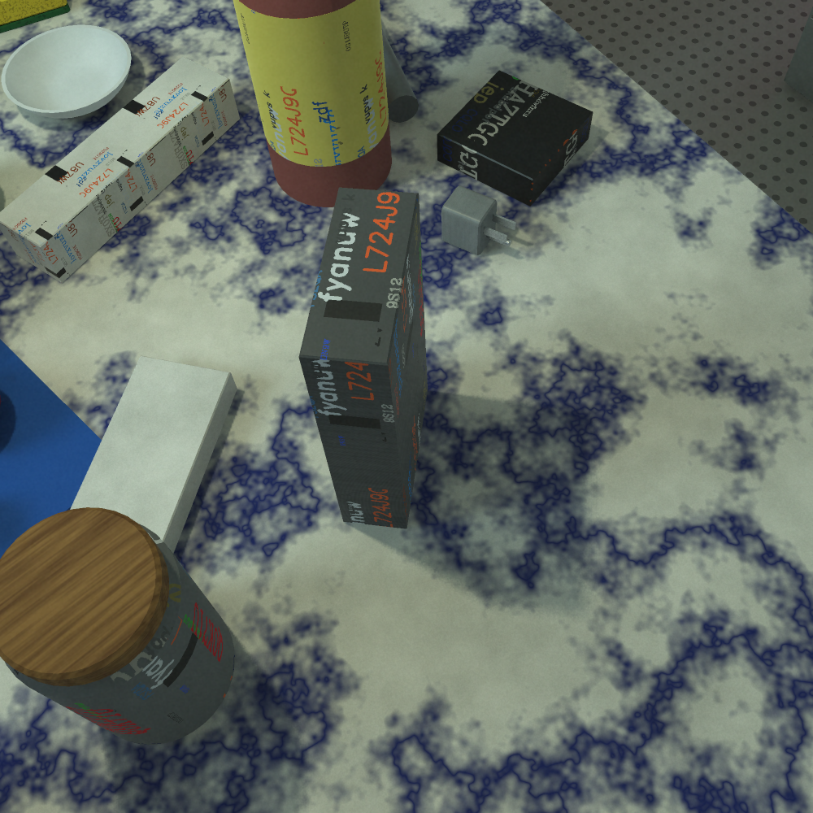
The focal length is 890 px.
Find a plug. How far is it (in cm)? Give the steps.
Pixel: (472, 221)
Edges: (441, 209), (507, 235)
Apparent size = √((507 - 441)² + (235 - 209)²) = 71 px
True size ≈ 4.7 cm
Depth = focal length × true size / apparent size = 890 × 4.7 / 71 = 58.9 cm
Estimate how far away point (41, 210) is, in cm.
60.0
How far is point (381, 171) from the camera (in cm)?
64.1
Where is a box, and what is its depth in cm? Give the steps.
Pixel: (119, 169)
Edges: (21, 256), (219, 74)
Apparent size = √((219 - 21)² + (256 - 74)²) = 269 px
True size ≈ 19.5 cm
Depth = focal length × true size / apparent size = 890 × 19.5 / 269 = 64.5 cm
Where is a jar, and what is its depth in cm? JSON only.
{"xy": [112, 627], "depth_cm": 35.6}
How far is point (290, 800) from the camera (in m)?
0.45
